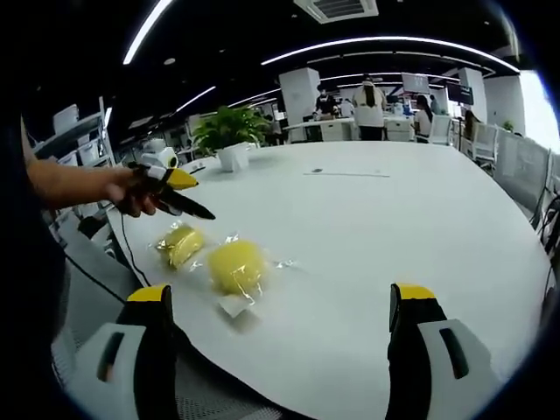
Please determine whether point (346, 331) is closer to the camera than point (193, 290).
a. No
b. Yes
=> b
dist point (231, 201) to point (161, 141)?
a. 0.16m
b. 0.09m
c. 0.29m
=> c
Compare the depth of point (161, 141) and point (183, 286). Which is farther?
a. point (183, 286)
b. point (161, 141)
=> b
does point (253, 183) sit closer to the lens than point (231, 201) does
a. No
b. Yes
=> a
